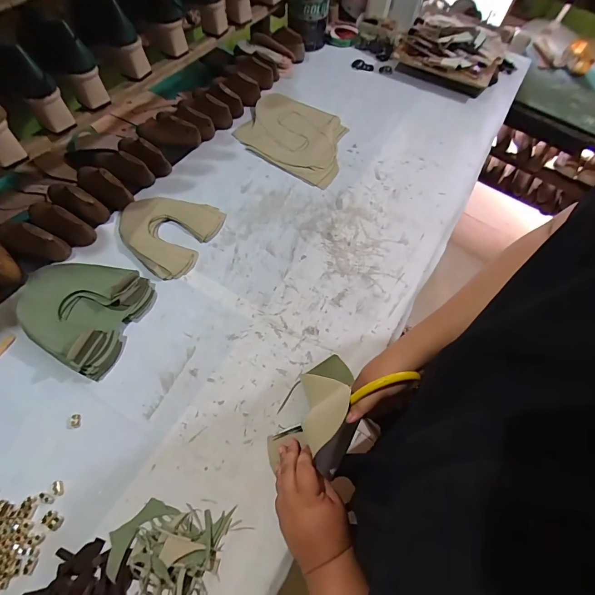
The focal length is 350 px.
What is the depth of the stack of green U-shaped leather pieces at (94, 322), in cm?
55.3
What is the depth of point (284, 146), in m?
0.799
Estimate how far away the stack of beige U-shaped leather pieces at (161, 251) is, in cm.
65.1
